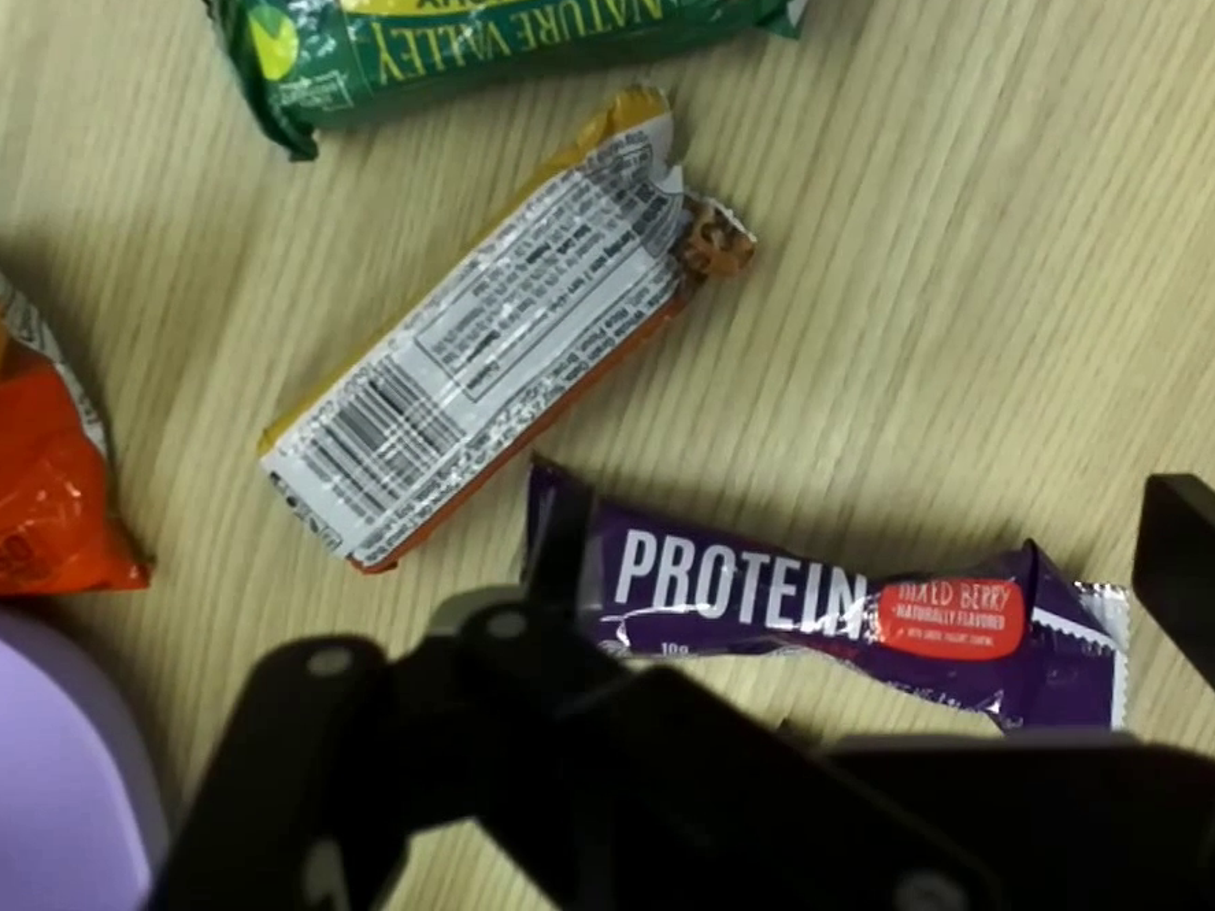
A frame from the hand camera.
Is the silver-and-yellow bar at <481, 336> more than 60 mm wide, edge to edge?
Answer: no
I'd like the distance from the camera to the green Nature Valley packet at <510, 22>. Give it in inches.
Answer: Close to 7.9 in.
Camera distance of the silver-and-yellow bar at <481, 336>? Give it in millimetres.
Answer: Around 214 mm.
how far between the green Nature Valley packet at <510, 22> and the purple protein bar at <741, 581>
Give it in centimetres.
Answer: That's roughly 12.8 cm.
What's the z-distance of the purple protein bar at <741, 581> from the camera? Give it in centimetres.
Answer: Depth: 22.5 cm.
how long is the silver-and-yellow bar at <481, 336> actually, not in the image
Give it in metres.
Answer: Roughly 0.116 m at its longest.
